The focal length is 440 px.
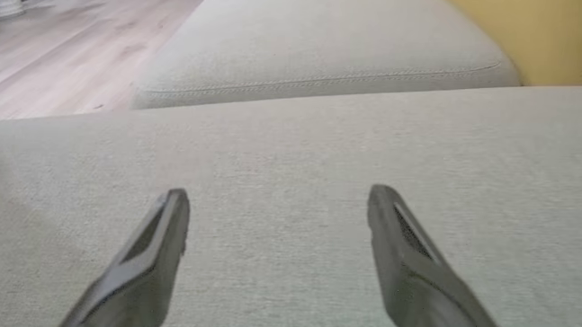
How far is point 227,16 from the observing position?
2.594 ft

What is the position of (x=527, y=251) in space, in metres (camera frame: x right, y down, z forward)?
(0.120, 0.045, 0.228)

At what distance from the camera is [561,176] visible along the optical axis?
283mm

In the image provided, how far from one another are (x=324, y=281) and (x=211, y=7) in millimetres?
817

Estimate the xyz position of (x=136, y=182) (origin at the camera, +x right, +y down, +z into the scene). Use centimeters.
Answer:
(-10.6, 1.3, 29.9)

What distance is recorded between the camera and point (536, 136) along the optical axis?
1.081 feet

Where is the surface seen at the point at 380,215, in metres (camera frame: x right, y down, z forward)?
(0.019, 0.011, 0.096)

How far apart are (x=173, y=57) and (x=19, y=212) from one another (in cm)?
43.7

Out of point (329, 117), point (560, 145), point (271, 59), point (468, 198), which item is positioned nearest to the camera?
point (468, 198)

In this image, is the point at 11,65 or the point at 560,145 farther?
the point at 11,65

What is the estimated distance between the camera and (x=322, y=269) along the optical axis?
22.3 cm

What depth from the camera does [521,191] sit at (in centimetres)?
27.1

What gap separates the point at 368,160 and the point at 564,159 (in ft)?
0.423

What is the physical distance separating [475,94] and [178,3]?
2759 mm

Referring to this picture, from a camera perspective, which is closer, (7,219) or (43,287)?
(43,287)

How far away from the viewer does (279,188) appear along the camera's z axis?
28.3cm

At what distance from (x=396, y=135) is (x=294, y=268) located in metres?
0.159

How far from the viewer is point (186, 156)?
0.324 m

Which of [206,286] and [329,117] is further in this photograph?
[329,117]

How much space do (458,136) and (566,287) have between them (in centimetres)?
15.0

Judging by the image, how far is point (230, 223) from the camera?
25.5 cm

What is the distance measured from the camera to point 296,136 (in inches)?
13.58

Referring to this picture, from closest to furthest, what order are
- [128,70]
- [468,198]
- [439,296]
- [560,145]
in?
[439,296] → [468,198] → [560,145] → [128,70]
